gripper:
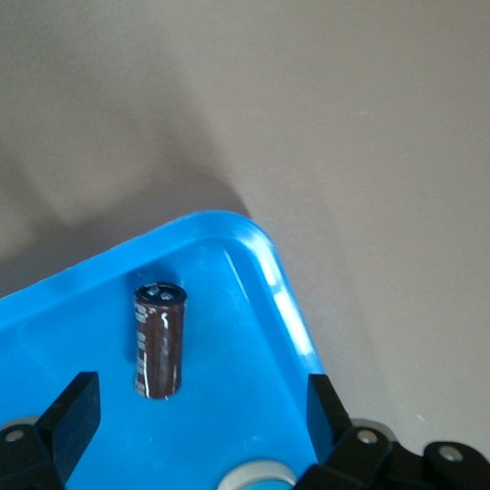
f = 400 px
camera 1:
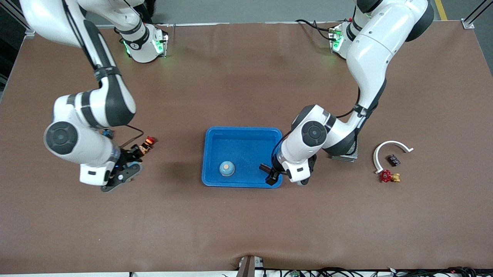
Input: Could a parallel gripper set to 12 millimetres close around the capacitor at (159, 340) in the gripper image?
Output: No.
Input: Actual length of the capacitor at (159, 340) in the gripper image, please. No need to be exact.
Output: 68 millimetres.
